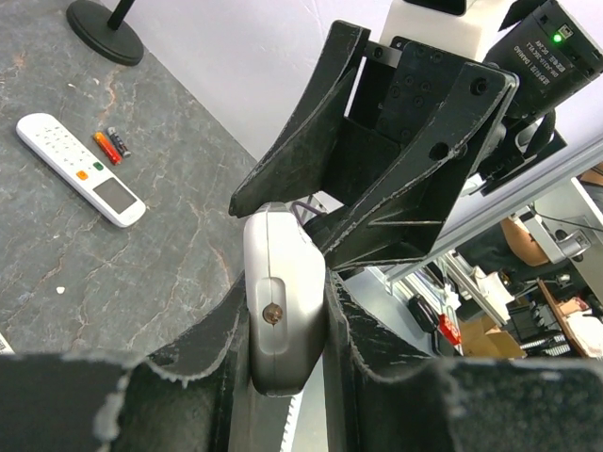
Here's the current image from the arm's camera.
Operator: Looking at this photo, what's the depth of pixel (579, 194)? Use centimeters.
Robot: 83.9 cm
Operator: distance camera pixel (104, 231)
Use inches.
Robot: 16.4 in
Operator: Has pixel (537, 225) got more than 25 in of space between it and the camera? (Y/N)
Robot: Y
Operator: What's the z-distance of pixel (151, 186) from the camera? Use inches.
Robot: 20.0 in
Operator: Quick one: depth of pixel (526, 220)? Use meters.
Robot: 0.917 m
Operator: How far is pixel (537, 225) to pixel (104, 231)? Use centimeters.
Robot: 88.2 cm
